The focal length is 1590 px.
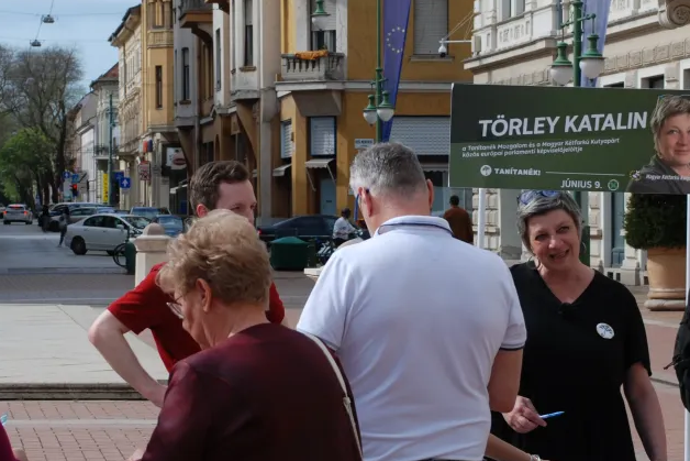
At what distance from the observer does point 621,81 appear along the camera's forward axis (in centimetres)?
2974

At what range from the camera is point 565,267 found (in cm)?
535

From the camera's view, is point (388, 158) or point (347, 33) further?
point (347, 33)

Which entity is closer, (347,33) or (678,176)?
(678,176)

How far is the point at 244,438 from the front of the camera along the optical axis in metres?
3.22

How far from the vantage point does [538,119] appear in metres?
10.3

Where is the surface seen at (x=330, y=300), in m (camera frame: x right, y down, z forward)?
(-0.04, 0.18, 4.12)

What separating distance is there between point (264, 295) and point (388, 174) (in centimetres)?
104

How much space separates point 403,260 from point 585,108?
5887mm

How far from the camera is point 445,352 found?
415cm

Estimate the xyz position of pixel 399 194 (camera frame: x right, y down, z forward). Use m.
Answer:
(0.15, -0.10, 4.33)

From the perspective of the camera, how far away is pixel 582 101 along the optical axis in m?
9.87

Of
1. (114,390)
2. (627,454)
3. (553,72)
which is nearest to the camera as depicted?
(627,454)

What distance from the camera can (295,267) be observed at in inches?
1577

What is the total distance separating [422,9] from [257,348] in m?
46.8

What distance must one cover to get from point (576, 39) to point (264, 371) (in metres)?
20.8

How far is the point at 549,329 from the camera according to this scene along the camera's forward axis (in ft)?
17.3

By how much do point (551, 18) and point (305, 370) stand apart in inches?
1177

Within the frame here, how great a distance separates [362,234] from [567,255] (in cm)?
2989

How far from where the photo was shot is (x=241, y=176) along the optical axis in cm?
546

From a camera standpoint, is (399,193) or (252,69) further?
(252,69)

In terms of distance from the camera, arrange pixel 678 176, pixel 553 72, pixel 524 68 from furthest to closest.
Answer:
1. pixel 524 68
2. pixel 553 72
3. pixel 678 176

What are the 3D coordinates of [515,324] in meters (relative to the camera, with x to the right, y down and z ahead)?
(0.47, 0.26, 4.39)
